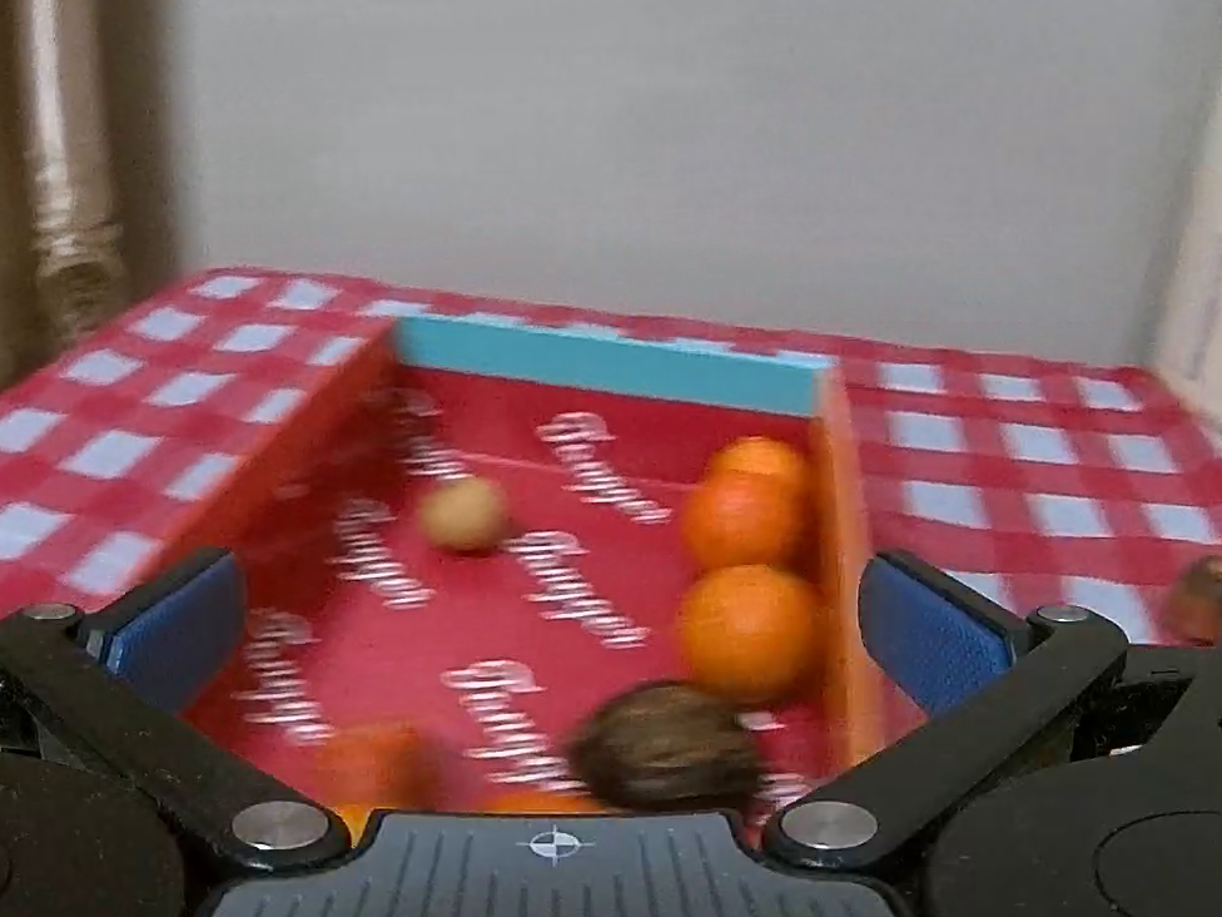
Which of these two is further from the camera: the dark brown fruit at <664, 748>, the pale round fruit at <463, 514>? the pale round fruit
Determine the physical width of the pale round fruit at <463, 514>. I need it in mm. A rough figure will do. roughly 30 millimetres
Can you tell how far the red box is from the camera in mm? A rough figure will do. roughly 308 millimetres
